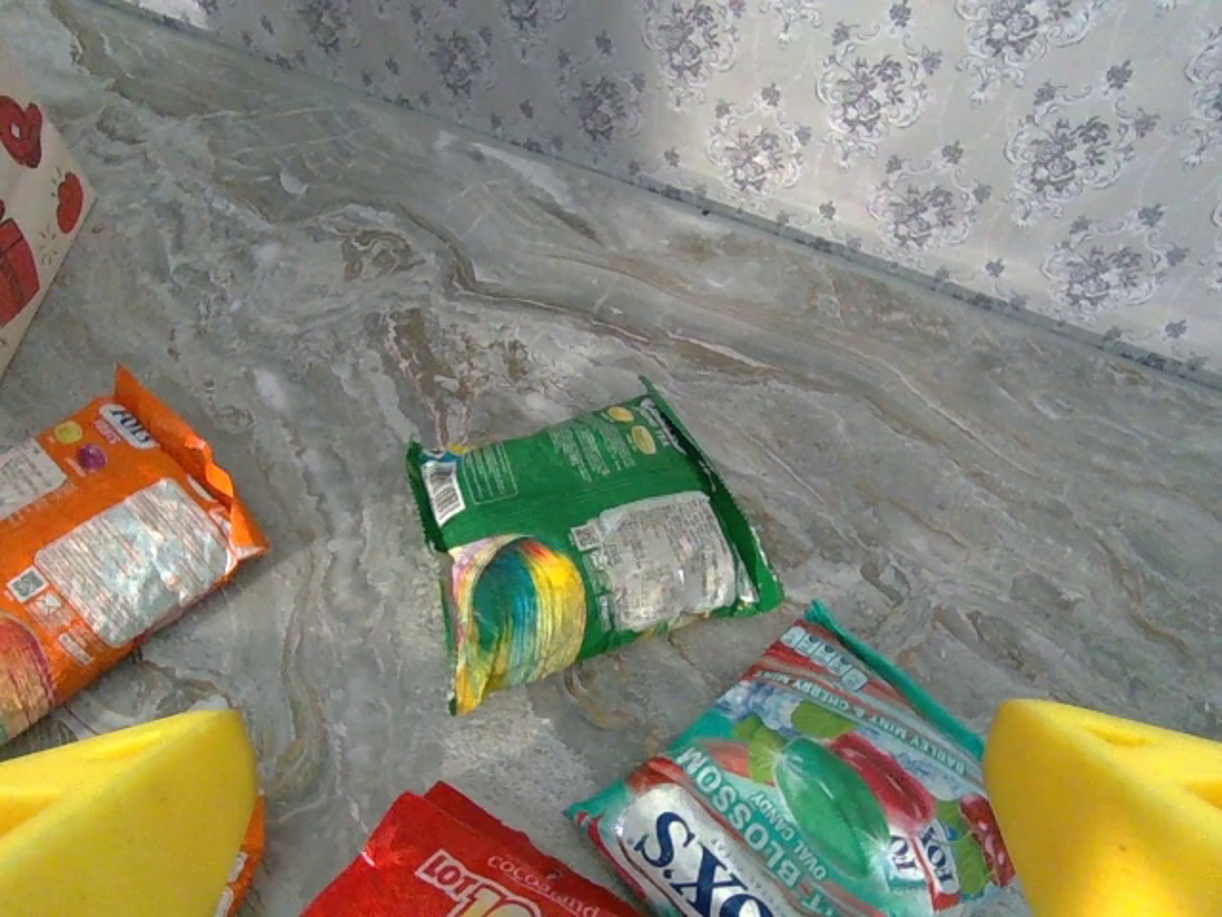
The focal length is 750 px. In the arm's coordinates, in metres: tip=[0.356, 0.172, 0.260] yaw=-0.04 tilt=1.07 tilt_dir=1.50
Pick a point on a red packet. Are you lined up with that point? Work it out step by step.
Red packet: pixel (440, 858)
Spot straight below the gripper: (583, 905)
Offset right in the image ≈ -0.051 m
Offset up in the image ≈ 0.013 m
Image right, in the arm's axes = (cos(yaw), sin(yaw)) = (cos(-0.04), sin(-0.04)) = (0.999, -0.040)
Image up, in the arm's axes = (-sin(yaw), cos(yaw)) = (0.040, 0.999)
Move = offset right × image right + offset up × image up = -0.051 × (0.999, -0.040) + 0.013 × (0.040, 0.999) = (-0.050, 0.015) m
Goal = tip + move = (0.356, 0.172) + (-0.050, 0.015) = (0.306, 0.187) m
Distance to move = √((-0.050)² + 0.015²) = 0.052 m
Lined up (within 0.02 m)? 0.052 ≥ 0.02, so no
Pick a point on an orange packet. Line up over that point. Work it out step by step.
Orange packet: pixel (125, 524)
Spot straight below the gripper: (583, 905)
Offset right in the image ≈ -0.206 m
Offset up in the image ≈ 0.145 m
Image right, in the arm's axes = (cos(yaw), sin(yaw)) = (cos(-0.04), sin(-0.04)) = (0.999, -0.040)
Image up, in the arm's axes = (-sin(yaw), cos(yaw)) = (0.040, 0.999)
Move = offset right × image right + offset up × image up = -0.206 × (0.999, -0.040) + 0.145 × (0.040, 0.999) = (-0.200, 0.153) m
Goal = tip + move = (0.356, 0.172) + (-0.200, 0.153) = (0.156, 0.325) m
Distance to move = √((-0.200)² + 0.153²) = 0.252 m
Lined up before moving (within 0.02 m)? 0.252 ≥ 0.02, so no
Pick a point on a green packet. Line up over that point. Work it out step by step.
Green packet: pixel (592, 533)
Spot straight below the gripper: (583, 905)
Offset right in the image ≈ 0.001 m
Offset up in the image ≈ 0.140 m
Image right, in the arm's axes = (cos(yaw), sin(yaw)) = (cos(-0.04), sin(-0.04)) = (0.999, -0.040)
Image up, in the arm's axes = (-sin(yaw), cos(yaw)) = (0.040, 0.999)
Move = offset right × image right + offset up × image up = 0.001 × (0.999, -0.040) + 0.140 × (0.040, 0.999) = (0.007, 0.140) m
Goal = tip + move = (0.356, 0.172) + (0.007, 0.140) = (0.363, 0.312) m
Distance to move = √(0.007² + 0.140²) = 0.140 m
Lined up before moving (within 0.02 m)? 0.140 ≥ 0.02, so no
